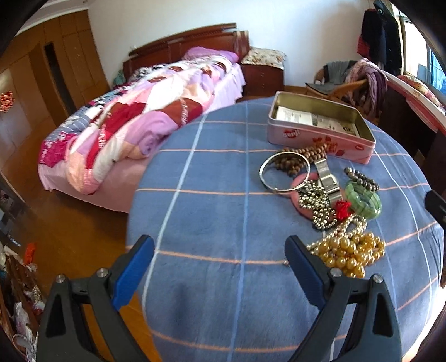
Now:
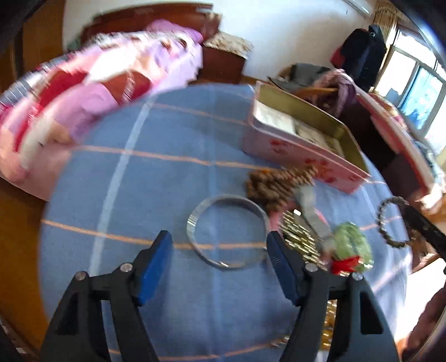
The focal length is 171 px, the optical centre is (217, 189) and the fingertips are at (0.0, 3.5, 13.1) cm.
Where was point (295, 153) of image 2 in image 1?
[304, 136]
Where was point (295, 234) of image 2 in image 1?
[310, 191]
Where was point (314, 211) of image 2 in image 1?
[327, 176]
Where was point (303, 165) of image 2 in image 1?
[314, 144]
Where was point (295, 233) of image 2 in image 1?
[310, 190]
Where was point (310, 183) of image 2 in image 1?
[323, 157]
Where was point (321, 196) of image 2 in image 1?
[333, 166]
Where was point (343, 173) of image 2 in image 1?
[347, 144]
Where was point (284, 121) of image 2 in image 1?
[304, 117]
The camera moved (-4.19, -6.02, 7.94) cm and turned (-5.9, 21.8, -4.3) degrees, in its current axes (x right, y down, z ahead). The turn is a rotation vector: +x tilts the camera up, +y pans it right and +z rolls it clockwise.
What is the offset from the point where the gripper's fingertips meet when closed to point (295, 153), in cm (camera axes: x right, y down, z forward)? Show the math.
In image 1: (304, 136)
Lens distortion: too large to triangulate
Estimated depth ≈ 17.7 cm
Right of the camera ≈ 8.8 cm
Down from the camera ≈ -4.1 cm
Offset = (right, down, depth) − fingertips = (8.8, -4.1, 17.7) − (0.0, 3.5, 13.1) = (8.8, -7.6, 4.6) cm
Between the fingers? no
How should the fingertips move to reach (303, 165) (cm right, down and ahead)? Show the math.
In image 1: (314, 144)
Lens distortion: too large to triangulate
Estimated depth ≈ 18.5 cm
Right of the camera ≈ 10.3 cm
Down from the camera ≈ -2.9 cm
Offset = (right, down, depth) − fingertips = (10.3, -2.9, 18.5) − (0.0, 3.5, 13.1) = (10.3, -6.4, 5.4) cm
Between the fingers? no
